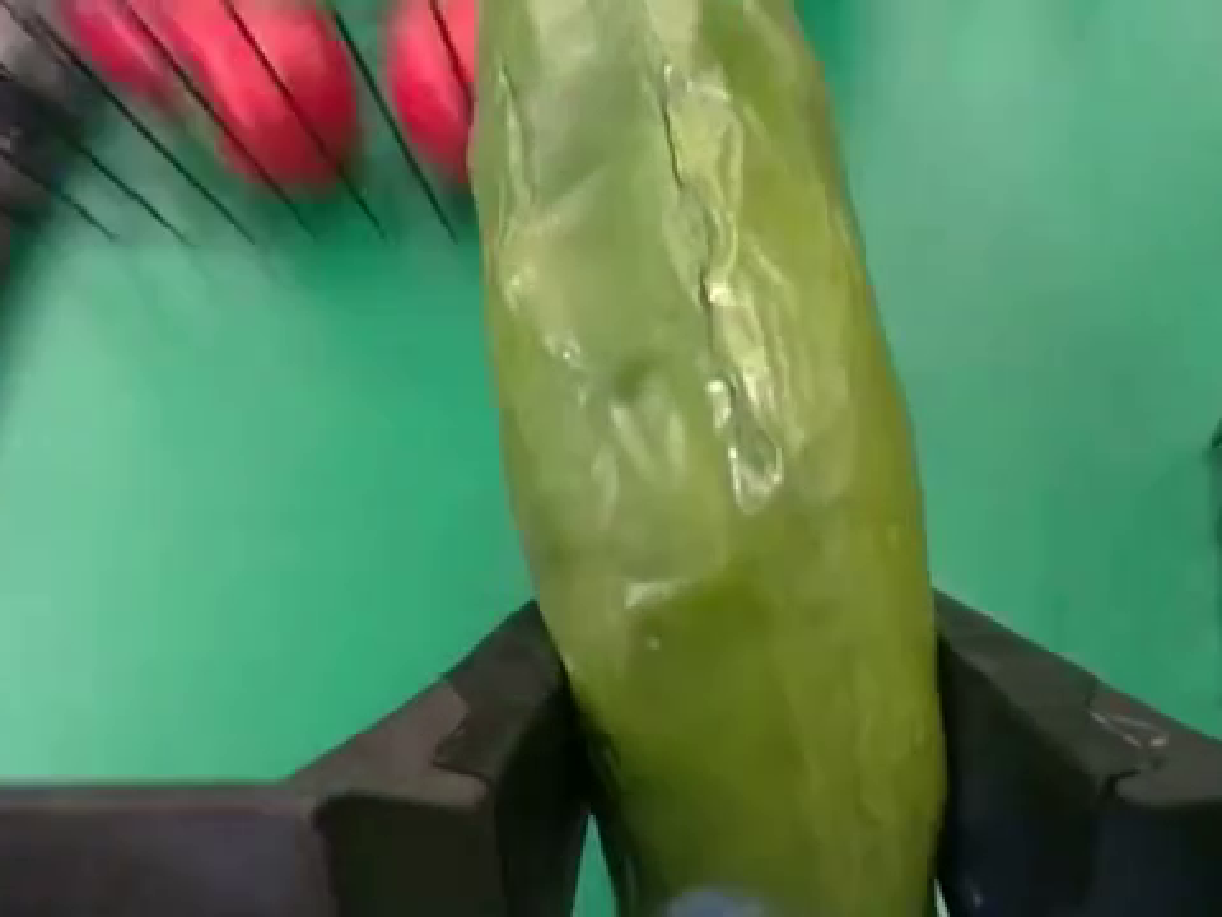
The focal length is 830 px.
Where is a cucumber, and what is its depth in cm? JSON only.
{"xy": [701, 436], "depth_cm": 7.5}
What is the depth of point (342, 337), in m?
0.299
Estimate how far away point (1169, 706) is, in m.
0.233
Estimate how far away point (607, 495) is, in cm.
7.7
